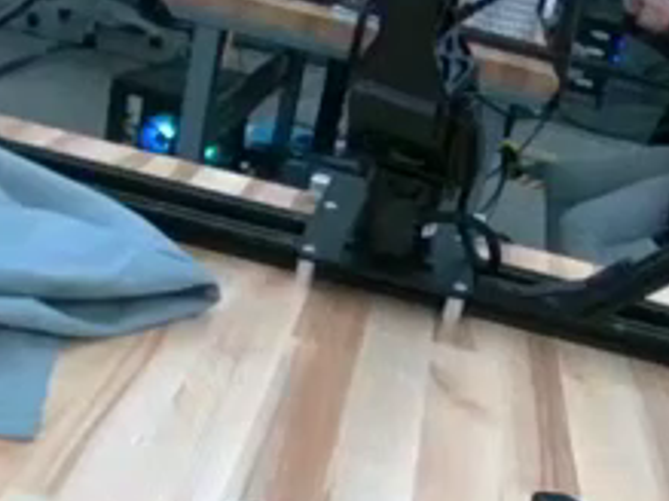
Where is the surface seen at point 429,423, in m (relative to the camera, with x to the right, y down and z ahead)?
(0.053, 0.098, 0.557)

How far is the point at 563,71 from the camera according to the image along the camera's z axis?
6.597ft

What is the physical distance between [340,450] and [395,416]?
0.06 metres

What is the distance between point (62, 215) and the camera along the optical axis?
0.61m

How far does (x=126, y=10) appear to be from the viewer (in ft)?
15.87

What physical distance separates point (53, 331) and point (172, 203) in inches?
10.20

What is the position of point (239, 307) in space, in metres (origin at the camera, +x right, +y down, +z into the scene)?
(-0.062, 0.038, 0.639)

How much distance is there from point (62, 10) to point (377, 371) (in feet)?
15.29

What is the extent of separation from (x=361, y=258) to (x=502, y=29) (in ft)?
4.84

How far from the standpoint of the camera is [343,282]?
28.22 inches

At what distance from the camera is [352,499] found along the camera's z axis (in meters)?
0.47

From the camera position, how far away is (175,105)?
8.609ft

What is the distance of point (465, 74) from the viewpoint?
0.65 metres

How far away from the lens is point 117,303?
576mm

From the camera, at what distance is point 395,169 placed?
699 millimetres

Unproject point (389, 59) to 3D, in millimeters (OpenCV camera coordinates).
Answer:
(34, -118, 645)
